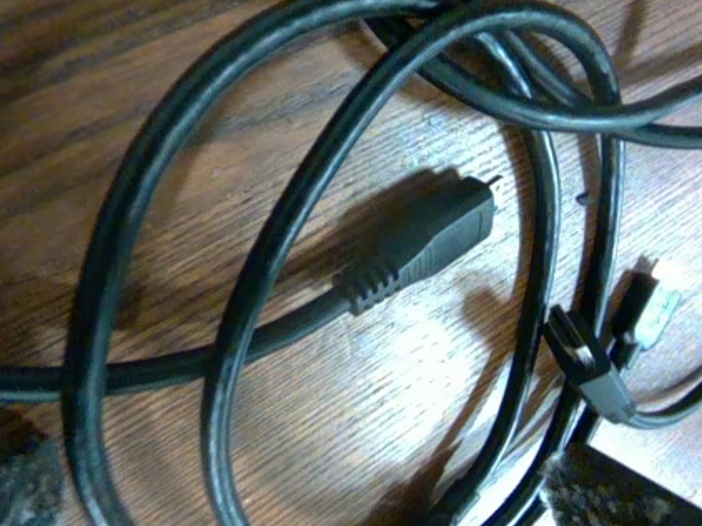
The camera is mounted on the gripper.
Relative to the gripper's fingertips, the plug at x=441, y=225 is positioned 2.7 cm right, 3.1 cm up and 3.8 cm forward.
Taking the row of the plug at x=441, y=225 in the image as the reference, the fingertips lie below it.
